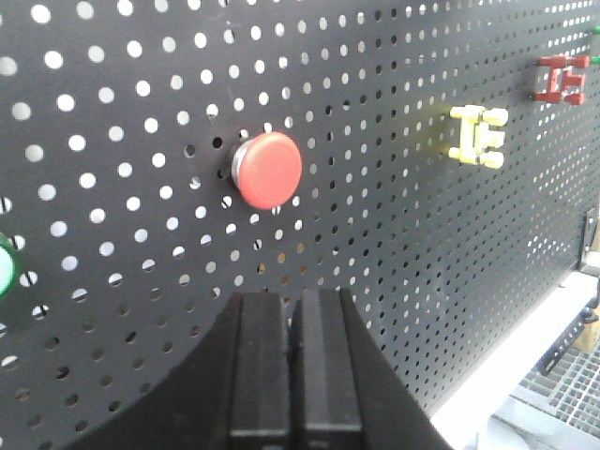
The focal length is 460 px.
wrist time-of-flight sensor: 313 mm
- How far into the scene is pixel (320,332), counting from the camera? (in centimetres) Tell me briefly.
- Somewhere near 9.1 centimeters.
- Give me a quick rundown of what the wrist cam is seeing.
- A black perforated panel runs away from the camera toward the right, with a few colored parts mounted on it, including a round red one, a yellow one and a red one farther back. Dark gripper fingers come in from the bottom, and there's a white ledge along the panel's lower edge with a wire grid at the lower right.
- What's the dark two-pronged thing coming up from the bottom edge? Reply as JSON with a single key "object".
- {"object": "gripper fingers"}
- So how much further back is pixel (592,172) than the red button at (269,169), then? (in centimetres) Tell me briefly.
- About 40.5 centimeters.
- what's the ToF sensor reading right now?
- 313 mm
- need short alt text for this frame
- Gripper facing a black pegboard with colored parts
